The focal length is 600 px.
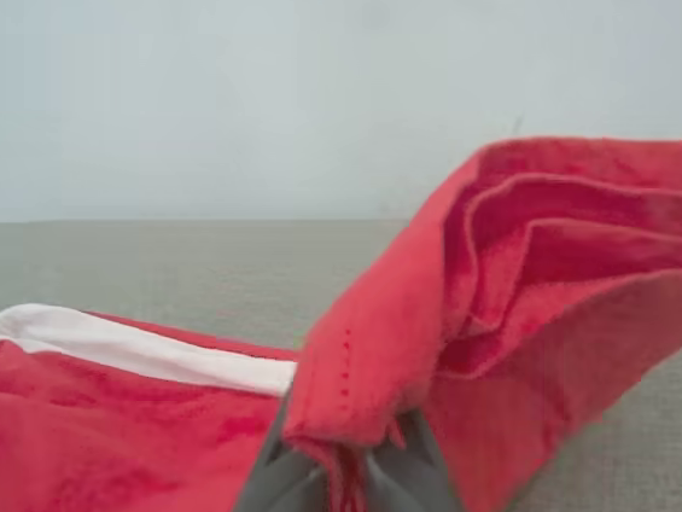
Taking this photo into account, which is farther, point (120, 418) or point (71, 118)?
point (71, 118)

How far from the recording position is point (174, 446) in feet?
0.639

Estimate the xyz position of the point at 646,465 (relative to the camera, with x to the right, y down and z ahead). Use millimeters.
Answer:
(94, 63, 168)

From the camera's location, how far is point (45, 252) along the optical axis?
461 mm

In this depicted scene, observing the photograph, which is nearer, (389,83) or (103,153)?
(389,83)

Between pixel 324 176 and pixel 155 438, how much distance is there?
0.391 meters

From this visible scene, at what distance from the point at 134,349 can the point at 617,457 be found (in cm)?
17.6

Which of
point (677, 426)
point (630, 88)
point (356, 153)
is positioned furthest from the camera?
point (356, 153)

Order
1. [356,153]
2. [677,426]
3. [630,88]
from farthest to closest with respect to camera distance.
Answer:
1. [356,153]
2. [630,88]
3. [677,426]

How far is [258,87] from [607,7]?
0.922 ft

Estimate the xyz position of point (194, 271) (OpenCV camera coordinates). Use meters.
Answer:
(-0.091, 0.010, 0.383)

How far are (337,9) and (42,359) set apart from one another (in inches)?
14.41

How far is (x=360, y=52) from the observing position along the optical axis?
0.500 meters

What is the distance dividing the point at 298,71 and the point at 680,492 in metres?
0.449

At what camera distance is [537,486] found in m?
0.172

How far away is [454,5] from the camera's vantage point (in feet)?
1.504

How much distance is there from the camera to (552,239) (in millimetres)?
130

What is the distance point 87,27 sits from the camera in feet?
1.927

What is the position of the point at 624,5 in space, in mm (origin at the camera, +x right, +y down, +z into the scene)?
(191, -166, 416)

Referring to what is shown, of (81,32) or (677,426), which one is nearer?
(677,426)

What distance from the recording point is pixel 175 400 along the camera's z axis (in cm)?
21.0

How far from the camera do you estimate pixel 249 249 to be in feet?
1.310

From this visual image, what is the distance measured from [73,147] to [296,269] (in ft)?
1.346
